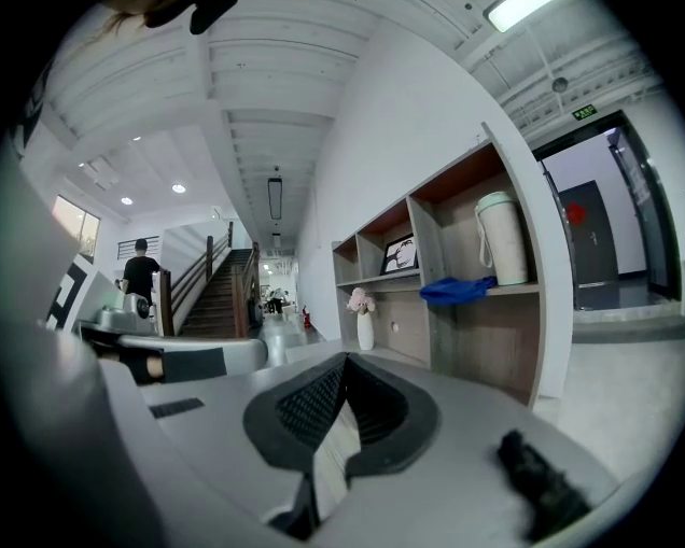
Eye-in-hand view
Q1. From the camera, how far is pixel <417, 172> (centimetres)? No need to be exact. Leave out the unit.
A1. 52

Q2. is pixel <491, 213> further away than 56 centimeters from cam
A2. No

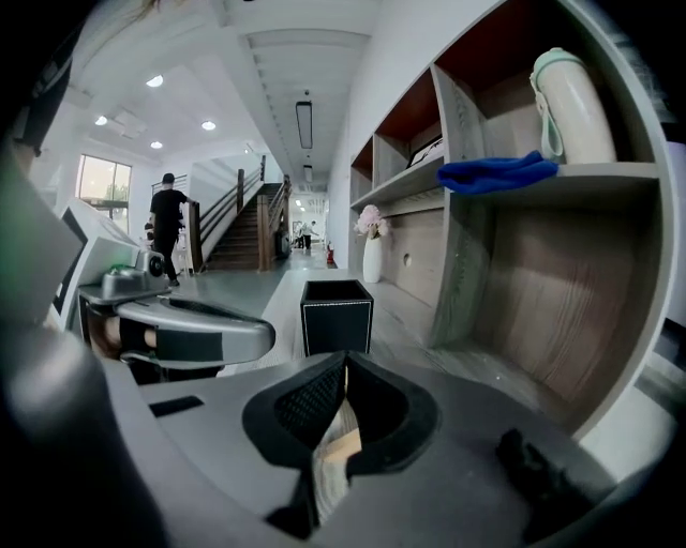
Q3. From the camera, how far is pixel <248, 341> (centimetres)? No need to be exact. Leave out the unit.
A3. 9

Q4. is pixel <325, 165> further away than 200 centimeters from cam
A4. Yes

